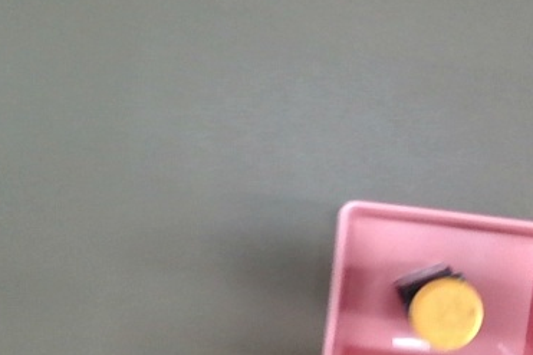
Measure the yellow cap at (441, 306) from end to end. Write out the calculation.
Actual size ≈ 3.9 cm
Endpoints: (422, 287), (472, 338)
Size in pixels = √((472 - 422)² + (338 - 287)²) = 71 px
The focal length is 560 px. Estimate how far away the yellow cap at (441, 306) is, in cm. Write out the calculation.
Distance from the camera = focal length · actual size / size in pixels = 560 · 3.9 / 71 = 30.8 cm
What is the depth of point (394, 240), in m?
0.376
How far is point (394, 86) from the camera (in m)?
0.371
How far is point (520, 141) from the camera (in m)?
0.371
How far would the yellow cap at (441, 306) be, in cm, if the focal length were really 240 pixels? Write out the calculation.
Distance from the camera = focal length · actual size / size in pixels = 240 · 3.9 / 71 = 13.2 cm
